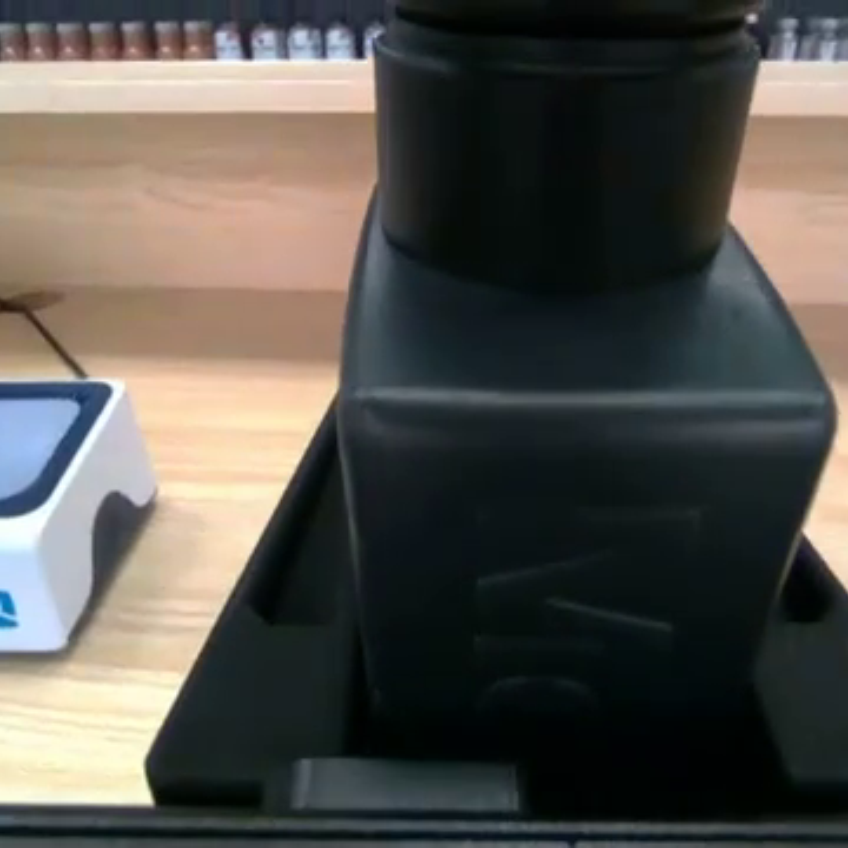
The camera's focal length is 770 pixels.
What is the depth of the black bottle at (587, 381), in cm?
5.9
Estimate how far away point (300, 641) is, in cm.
7.8
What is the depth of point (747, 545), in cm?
6.2
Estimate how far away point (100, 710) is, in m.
0.287
